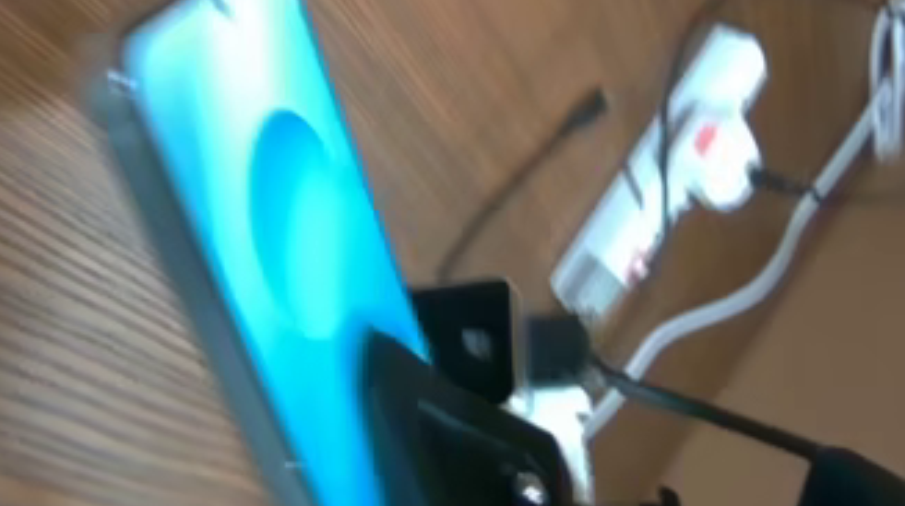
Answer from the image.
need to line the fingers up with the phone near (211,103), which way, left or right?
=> Left.
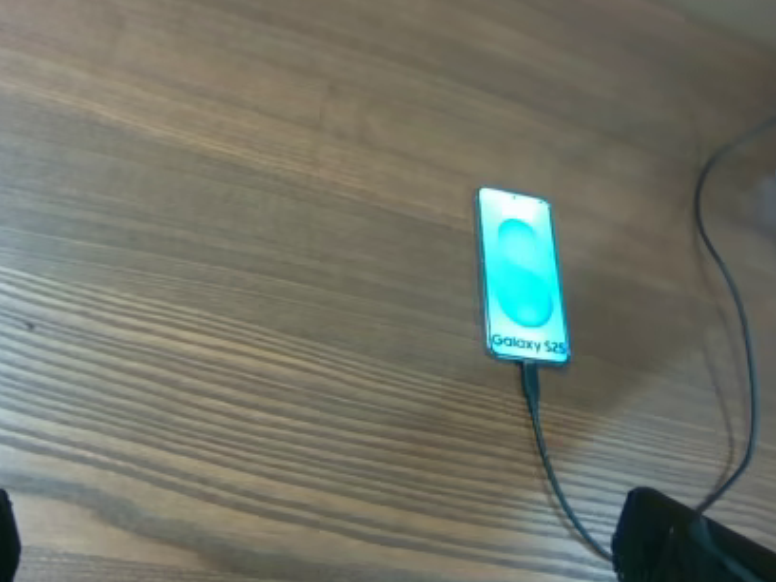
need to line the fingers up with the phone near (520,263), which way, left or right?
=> Right.
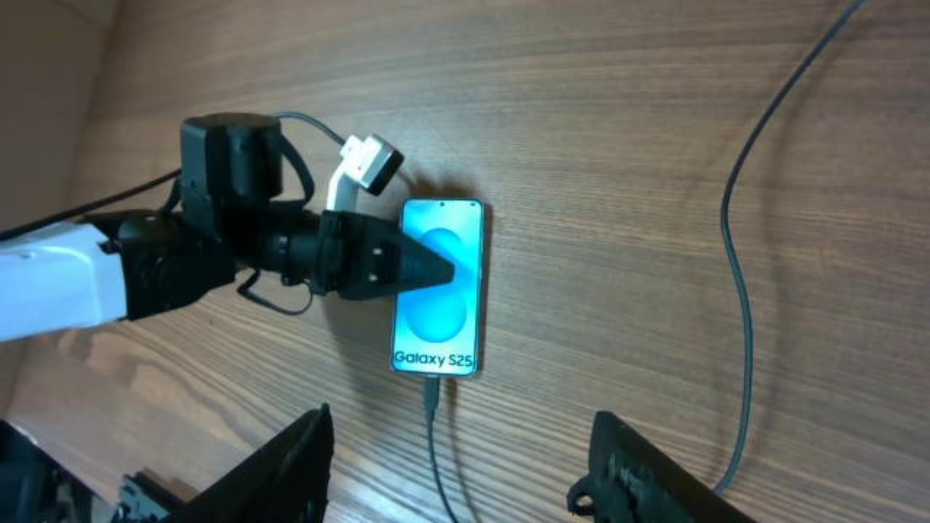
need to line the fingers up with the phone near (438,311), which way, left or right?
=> Left.
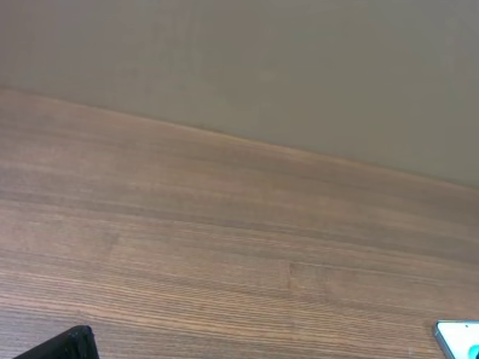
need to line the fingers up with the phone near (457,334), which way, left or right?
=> Right.
